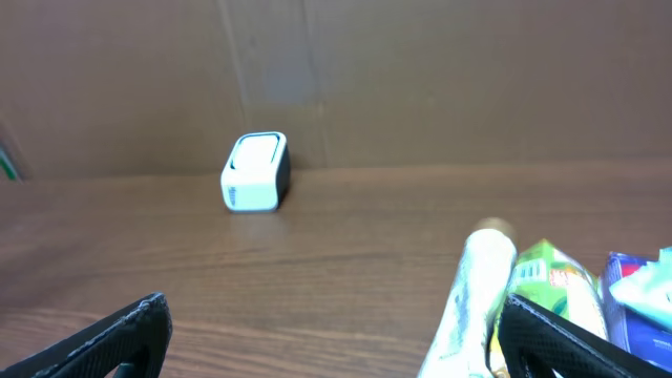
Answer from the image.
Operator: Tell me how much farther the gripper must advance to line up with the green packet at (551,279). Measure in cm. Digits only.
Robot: 13.9
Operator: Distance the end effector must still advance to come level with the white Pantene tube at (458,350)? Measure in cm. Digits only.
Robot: 9.1
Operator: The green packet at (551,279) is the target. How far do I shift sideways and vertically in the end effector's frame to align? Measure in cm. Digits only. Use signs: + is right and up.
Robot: (17.0, -10.4)
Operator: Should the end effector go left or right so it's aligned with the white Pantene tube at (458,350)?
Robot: right
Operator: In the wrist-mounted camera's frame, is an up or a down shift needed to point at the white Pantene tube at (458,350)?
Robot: down
